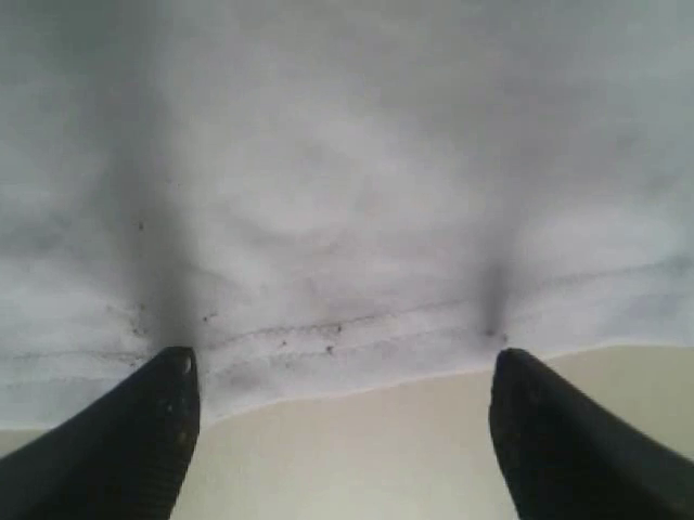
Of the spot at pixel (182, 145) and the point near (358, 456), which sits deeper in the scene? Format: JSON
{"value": "point near (358, 456)"}

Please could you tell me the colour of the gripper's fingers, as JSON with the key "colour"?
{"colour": "black"}

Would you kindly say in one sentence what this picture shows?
The picture shows a close view of a whitish, specked cloth lying on a beige surface, with two dark gripper fingers at the bottom corners.

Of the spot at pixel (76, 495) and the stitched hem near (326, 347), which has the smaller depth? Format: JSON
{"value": "spot at pixel (76, 495)"}

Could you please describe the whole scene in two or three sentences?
A whitish cloth with a few small dark specks fills most of the view, with a seam running along its lower edge. Below it is a plain beige surface. Two dark gripper fingers reach in from the bottom corners, and soft shadows fall across the cloth.

